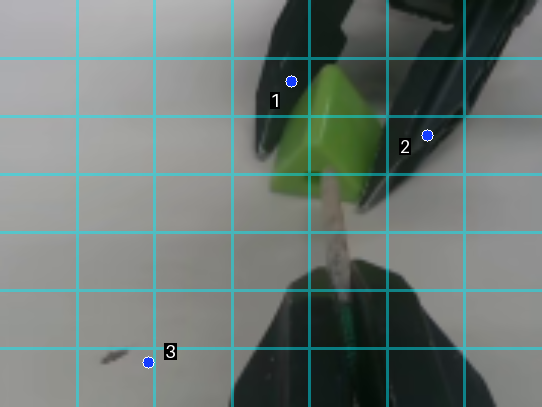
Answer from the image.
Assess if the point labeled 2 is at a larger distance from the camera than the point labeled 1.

no

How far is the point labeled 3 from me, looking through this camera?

0.13 meters

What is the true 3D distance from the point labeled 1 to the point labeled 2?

0.05 meters

